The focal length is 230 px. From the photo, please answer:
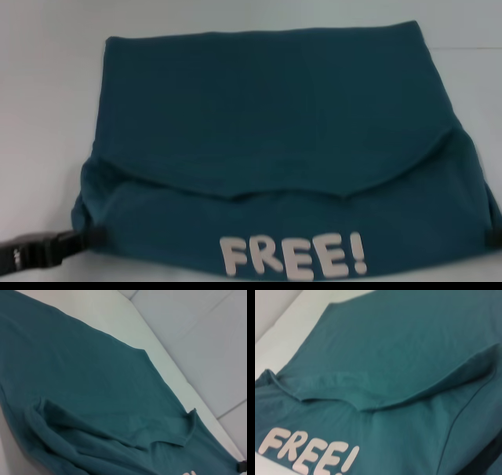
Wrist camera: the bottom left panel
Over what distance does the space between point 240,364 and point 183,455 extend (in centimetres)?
56.8

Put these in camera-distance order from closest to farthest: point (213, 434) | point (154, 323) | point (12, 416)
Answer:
point (12, 416)
point (213, 434)
point (154, 323)

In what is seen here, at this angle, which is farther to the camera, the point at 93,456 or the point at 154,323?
the point at 154,323

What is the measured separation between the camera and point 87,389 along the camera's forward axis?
38.4 centimetres

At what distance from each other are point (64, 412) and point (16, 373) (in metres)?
0.08

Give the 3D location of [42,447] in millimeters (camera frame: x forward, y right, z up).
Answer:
(248, -81, -66)

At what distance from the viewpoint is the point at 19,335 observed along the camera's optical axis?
0.35 meters

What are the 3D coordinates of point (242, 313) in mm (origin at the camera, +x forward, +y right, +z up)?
(918, 469, 275)

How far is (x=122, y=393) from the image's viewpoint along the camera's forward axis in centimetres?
46.3

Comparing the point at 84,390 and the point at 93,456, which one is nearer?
the point at 93,456

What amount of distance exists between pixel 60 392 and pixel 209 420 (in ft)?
2.09

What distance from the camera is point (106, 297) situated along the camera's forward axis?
0.93 m

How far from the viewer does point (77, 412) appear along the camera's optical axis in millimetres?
324

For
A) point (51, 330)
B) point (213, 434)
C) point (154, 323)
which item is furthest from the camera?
point (154, 323)

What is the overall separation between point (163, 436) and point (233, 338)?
0.65 meters

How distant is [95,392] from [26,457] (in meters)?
0.18

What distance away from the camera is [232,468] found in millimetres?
610

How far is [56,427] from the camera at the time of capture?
281mm

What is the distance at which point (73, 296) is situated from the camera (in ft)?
2.13

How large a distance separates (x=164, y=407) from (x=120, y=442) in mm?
254

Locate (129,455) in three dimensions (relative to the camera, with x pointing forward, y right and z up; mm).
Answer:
(339, 12, -102)

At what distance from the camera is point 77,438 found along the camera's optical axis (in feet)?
0.95

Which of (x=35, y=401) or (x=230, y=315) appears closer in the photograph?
(x=35, y=401)
